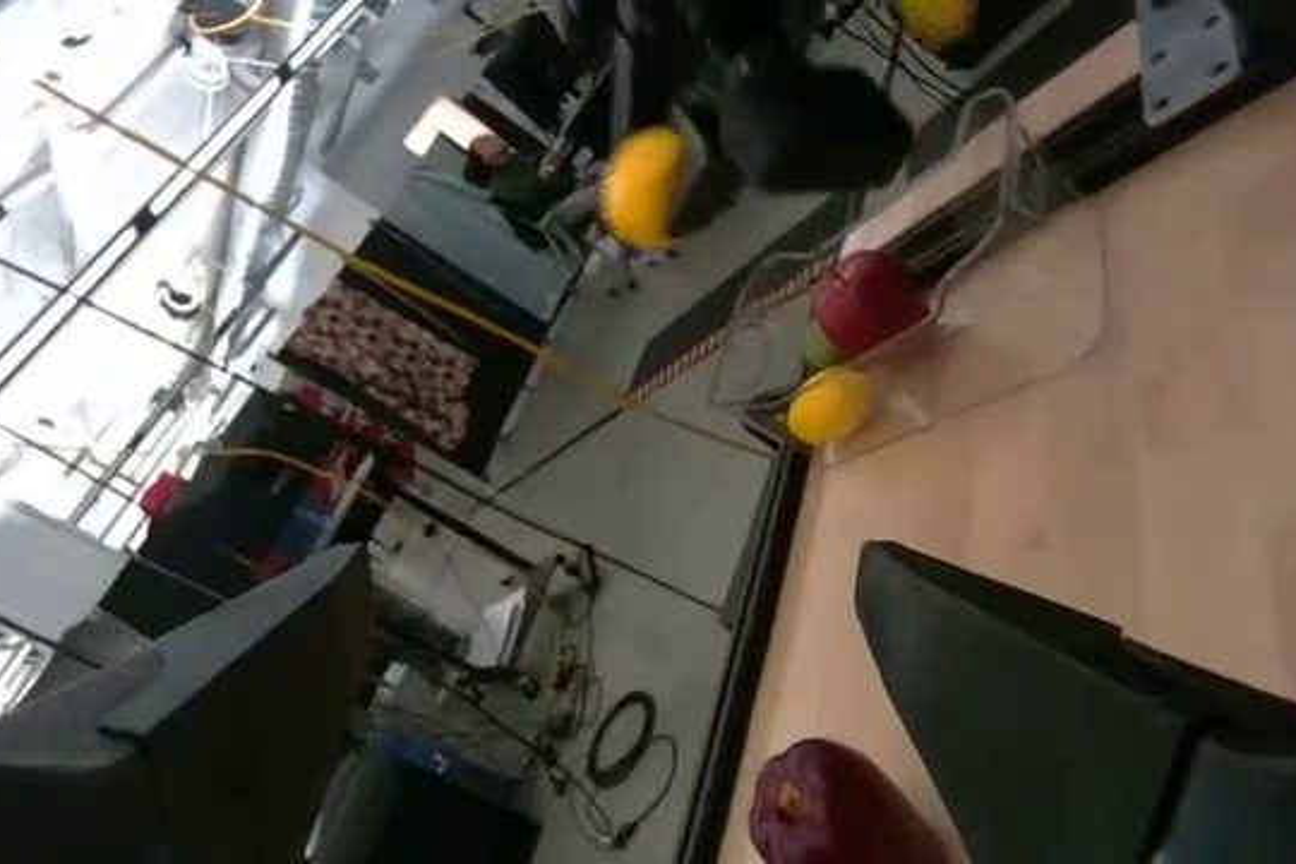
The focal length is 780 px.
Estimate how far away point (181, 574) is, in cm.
291.5
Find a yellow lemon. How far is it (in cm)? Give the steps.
Location: (831, 406)
Opposite edges: (790, 406), (870, 406)
Size in the image = 870 - 790 = 80 px
Actual size ≈ 5.8 cm
Distance from the camera = focal length × actual size / size in the image = 780 × 5.8 / 80 = 56.5 cm
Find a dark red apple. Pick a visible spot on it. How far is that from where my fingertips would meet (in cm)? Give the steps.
Where the fingertips would meet: at (634, 575), depth ≈ 11.0 cm
Dark red apple: at (831, 814), depth ≈ 33.5 cm
Ahead = object depth - fingertip depth = 33.5 - 11.0 = 22.5 cm
Right of the fingertips ≈ 10.7 cm
Down from the fingertips ≈ 14.4 cm
Total distance = √(ahead² + right² + down²) = √(22.5² + 10.7² + 14.4²) = 28.8 cm
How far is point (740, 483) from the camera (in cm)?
249.5
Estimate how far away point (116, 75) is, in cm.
380.2
